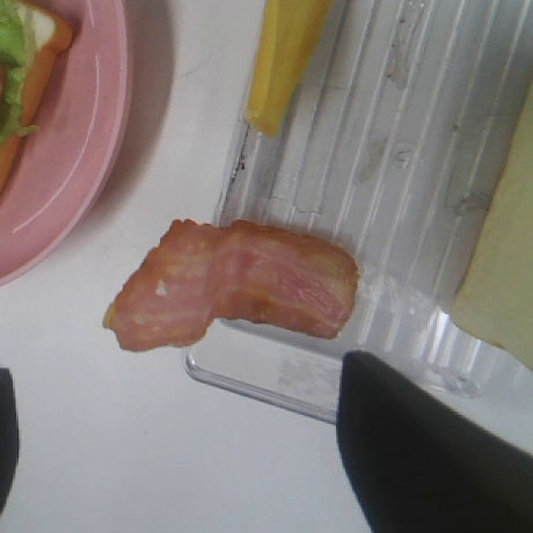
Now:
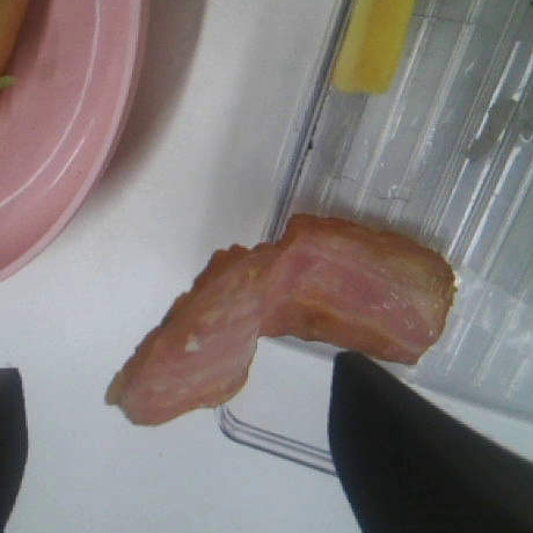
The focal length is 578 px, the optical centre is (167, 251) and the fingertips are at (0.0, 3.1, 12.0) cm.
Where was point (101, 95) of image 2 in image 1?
[99, 141]
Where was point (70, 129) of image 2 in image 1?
[76, 165]
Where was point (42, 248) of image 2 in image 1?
[52, 249]
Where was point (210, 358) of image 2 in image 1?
[175, 304]
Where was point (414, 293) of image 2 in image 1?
[330, 281]
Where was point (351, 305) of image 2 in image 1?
[286, 293]
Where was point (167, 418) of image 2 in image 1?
[146, 348]
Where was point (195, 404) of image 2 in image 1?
[166, 342]
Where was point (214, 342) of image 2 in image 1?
[177, 292]
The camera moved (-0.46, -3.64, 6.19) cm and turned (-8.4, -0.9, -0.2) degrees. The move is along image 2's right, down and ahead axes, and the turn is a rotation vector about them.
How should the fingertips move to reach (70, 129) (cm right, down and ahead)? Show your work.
Match in image 1: (76, 165)
Lens distortion: small
Without the rotation = (76, 165) rotated by (8.4, 0.9, 0.2) degrees = (83, 76)
Parallax in y = 76 − 129 = -53 px
Pixels from centre = 76 − 251 = -175 px
Depth = (focal length × move down − pixels from centre × move ahead) / parallax = (578 × (-3.64) − (-175) × 6.19) / (-53) = (-2103.92 − (-1083.25)) / (-53) = -1020.67 / (-53) = 19.3 cm
Right of the camera = (x − centre x) × depth / focal length = (70 − 167) × 19.3 / 578 = -3.2 cm
Down from the camera = (y − centre y) × depth / focal length = (129 − 251) × 19.3 / 578 = -4.1 cm
From the fingertips = (right, down, depth) − fingertips = (-3.2, -4.1, 19.3) − (0.0, 3.1, 12.0) = (-3.2, -7.2, 7.3) cm
Is that point where the fingertips would close? no
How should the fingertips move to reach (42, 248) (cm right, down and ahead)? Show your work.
Match in image 1: (52, 249)
Lens distortion: small
Without the rotation = (52, 249) rotated by (8.4, 0.9, 0.2) degrees = (60, 163)
Parallax in y = 163 − 248 = -85 px
Pixels from centre = 163 − 251 = -88 px
Depth = (focal length × move down − pixels from centre × move ahead) / parallax = (578 × (-3.64) − (-88) × 6.19) / (-85) = (-2103.92 − (-544.72)) / (-85) = -1559.2 / (-85) = 18.3 cm
Right of the camera = (x − centre x) × depth / focal length = (42 − 167) × 18.3 / 578 = -4.0 cm
Down from the camera = (y − centre y) × depth / focal length = (248 − 251) × 18.3 / 578 = -0.1 cm
From the fingertips = (right, down, depth) − fingertips = (-4.0, -0.1, 18.3) − (0.0, 3.1, 12.0) = (-4.0, -3.2, 6.3) cm
Is that point where the fingertips would close? no
